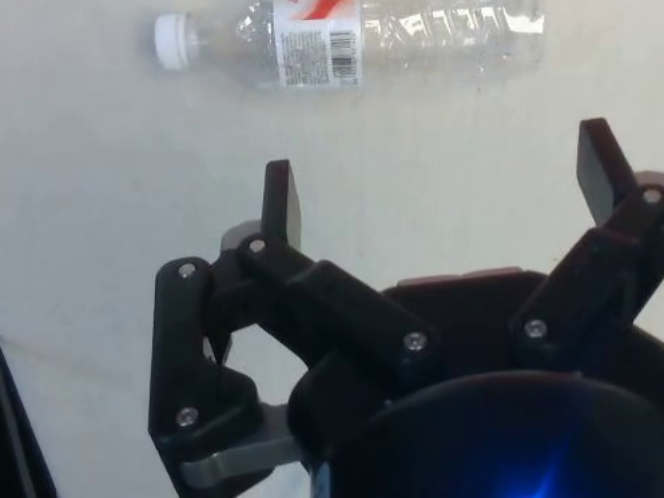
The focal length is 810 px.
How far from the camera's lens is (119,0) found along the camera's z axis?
51.0cm

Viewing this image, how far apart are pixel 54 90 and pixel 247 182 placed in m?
0.14

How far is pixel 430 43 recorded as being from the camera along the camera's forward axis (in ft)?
1.51

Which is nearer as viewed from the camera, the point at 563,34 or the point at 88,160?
the point at 563,34

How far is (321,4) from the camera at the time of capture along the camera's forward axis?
458mm

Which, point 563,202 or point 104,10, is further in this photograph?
point 563,202

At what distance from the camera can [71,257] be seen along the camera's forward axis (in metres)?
0.63

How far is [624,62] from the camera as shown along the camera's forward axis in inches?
21.14

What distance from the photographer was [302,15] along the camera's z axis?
45.7cm

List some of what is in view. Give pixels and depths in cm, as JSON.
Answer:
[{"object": "bottle", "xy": [348, 30], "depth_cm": 45.6}, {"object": "white cap", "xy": [174, 42], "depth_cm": 48.1}, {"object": "white cloth", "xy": [67, 192], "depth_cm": 59.4}]

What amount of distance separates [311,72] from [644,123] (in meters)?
0.24

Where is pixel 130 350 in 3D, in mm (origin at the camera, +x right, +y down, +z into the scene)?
(-171, 86, 689)

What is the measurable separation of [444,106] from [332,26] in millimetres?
127

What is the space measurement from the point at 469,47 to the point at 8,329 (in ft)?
1.45

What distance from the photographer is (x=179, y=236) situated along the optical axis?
24.34 inches

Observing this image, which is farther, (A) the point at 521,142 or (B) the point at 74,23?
(A) the point at 521,142

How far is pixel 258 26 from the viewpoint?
0.47 meters

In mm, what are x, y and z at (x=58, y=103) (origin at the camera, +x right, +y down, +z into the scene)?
(-183, -97, 551)
